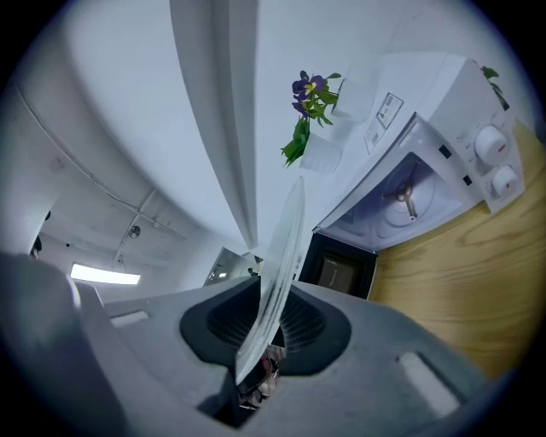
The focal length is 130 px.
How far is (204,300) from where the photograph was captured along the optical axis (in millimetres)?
62

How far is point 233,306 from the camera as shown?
0.237 ft

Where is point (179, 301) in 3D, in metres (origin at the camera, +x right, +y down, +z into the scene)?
(-0.052, 0.047, 0.055)

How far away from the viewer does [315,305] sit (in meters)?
0.064

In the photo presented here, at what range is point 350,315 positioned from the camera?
0.167ft

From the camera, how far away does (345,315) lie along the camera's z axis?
5.2cm

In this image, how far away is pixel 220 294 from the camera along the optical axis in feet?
0.233

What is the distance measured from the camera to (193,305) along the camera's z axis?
56 millimetres

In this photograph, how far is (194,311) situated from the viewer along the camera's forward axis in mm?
51

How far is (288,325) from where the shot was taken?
8.3cm
